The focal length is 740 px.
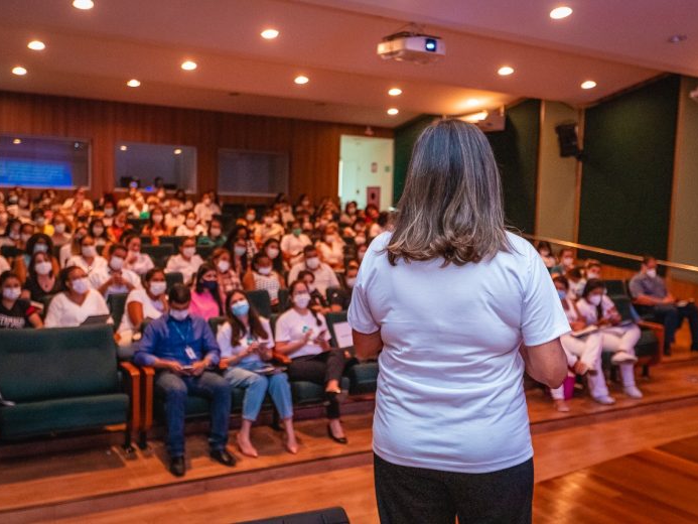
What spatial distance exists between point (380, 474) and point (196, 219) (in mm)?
9932

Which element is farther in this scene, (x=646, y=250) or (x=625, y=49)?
(x=646, y=250)

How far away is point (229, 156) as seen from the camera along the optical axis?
14166 mm

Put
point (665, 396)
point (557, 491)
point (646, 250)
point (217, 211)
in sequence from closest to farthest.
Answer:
point (557, 491)
point (665, 396)
point (646, 250)
point (217, 211)

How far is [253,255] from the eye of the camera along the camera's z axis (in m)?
7.45

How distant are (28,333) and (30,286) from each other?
56.7 inches

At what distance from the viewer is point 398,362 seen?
3.99 feet

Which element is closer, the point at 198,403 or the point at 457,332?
the point at 457,332

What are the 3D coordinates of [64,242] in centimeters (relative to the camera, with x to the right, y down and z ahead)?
(-316, -22, 826)

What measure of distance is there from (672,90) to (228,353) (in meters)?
6.95

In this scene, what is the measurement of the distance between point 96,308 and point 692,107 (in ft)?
23.9

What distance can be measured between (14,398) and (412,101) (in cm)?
882

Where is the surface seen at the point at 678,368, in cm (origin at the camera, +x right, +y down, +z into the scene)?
(305, 98, 684)

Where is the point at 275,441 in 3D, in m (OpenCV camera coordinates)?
(-0.46, 1.12, 4.61)

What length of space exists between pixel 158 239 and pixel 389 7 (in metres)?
4.36

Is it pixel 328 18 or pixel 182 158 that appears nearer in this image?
pixel 328 18

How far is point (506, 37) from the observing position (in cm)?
669

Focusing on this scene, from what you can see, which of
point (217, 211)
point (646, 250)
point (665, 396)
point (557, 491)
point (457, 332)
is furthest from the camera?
point (217, 211)

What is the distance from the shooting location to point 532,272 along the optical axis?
1156 millimetres

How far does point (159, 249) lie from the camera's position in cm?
780

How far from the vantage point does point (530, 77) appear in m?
8.95

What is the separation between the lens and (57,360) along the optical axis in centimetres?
427

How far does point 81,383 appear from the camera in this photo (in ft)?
14.0
